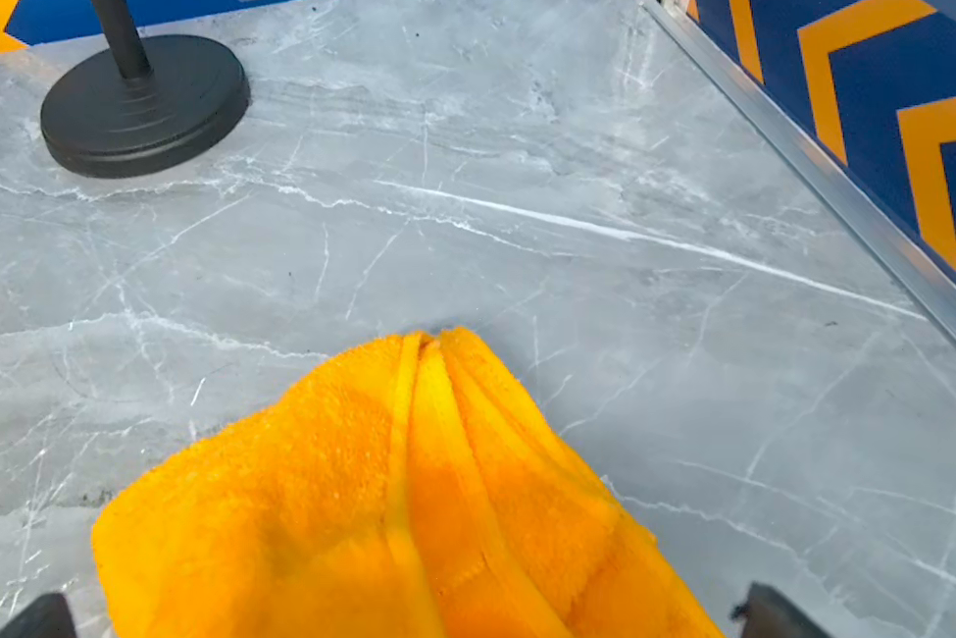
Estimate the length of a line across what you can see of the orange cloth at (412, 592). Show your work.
True size ≈ 15.0 cm
Opposite edges: (105, 592), (688, 592)
Apparent size = 688 - 105 = 583 px
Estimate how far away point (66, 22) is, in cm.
46.1
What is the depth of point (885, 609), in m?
0.188
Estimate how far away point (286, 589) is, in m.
0.156
